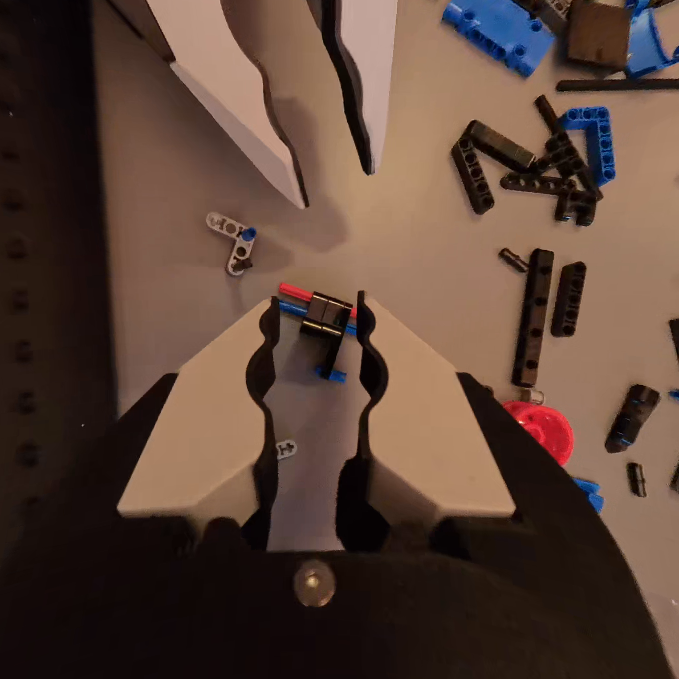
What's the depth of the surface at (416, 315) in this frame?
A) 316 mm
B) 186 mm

B

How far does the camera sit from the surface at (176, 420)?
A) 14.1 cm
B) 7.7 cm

B

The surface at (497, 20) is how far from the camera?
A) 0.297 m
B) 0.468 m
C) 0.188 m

C

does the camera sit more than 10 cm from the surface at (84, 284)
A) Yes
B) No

A

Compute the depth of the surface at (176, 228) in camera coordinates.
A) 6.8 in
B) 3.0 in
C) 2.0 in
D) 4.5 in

A

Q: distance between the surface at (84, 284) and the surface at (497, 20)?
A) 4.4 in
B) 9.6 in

B

